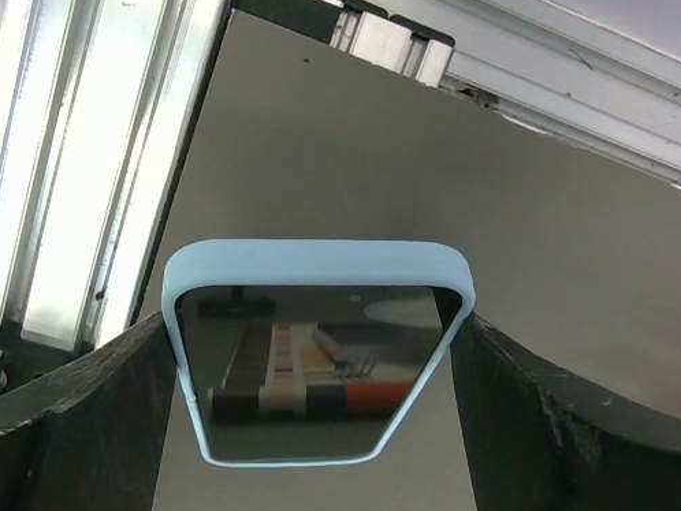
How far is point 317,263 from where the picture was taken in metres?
0.117

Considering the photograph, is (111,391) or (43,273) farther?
(43,273)

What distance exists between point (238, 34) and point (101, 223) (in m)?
0.090

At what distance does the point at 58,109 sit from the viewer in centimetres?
19.1

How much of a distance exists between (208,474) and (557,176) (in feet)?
0.660

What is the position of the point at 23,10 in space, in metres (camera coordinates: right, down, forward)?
(-0.110, -0.086, 0.178)

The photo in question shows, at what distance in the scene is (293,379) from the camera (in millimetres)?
148

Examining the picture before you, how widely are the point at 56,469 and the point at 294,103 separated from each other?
0.513 feet

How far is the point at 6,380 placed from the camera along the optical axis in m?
0.210

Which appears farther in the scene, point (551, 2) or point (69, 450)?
point (551, 2)

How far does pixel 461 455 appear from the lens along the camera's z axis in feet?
0.834

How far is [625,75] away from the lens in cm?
25.4

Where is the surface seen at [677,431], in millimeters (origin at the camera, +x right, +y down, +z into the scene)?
(43, 23, 70)

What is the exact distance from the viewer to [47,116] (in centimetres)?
19.0

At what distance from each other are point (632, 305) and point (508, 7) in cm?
14.3

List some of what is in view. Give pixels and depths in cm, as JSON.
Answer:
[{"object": "phone", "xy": [319, 365], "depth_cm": 14.4}, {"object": "metal rail", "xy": [44, 133], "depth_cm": 19.2}]

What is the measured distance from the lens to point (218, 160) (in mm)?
204

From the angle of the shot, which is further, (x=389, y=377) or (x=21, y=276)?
(x=21, y=276)
